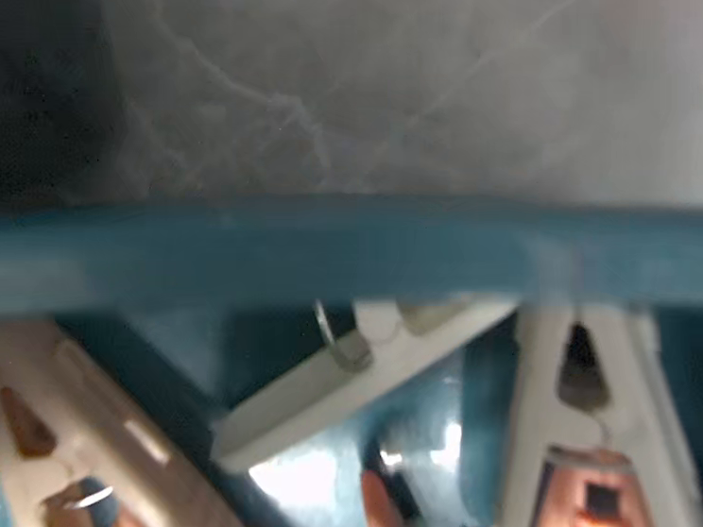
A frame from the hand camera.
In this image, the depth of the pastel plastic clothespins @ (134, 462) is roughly 101 millimeters.
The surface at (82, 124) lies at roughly 98 millimeters from the camera.
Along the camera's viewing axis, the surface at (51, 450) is 100 millimeters out.
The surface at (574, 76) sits 103 millimeters from the camera.
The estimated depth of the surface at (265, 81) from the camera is 99 millimeters.
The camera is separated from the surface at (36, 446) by 101 millimeters.
